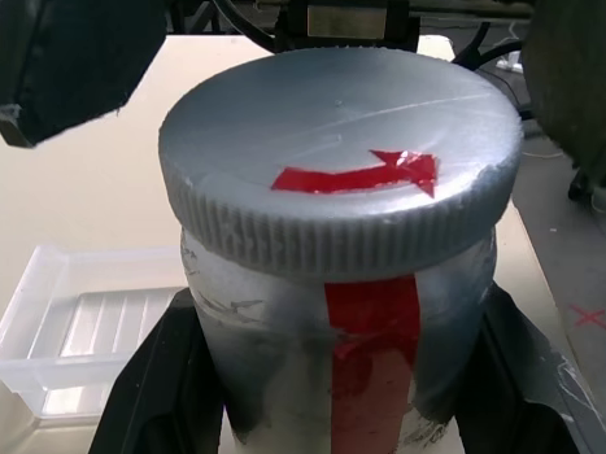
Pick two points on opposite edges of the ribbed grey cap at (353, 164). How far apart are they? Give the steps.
Physical span ≈ 5.3 cm
Opposite edges: (162, 164), (517, 164)
Span in pixels = 517 - 162 = 355 px
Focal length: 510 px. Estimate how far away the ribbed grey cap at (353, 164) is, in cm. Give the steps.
Depth = focal length · physical span / span in pixels = 510 · 5.3 / 355 = 7.6 cm
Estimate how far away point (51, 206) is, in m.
0.373
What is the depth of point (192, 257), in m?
0.086
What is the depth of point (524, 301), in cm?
30.1
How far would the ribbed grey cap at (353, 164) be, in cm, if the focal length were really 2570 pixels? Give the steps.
Depth = focal length · physical span / span in pixels = 2570 · 5.3 / 355 = 38.4 cm
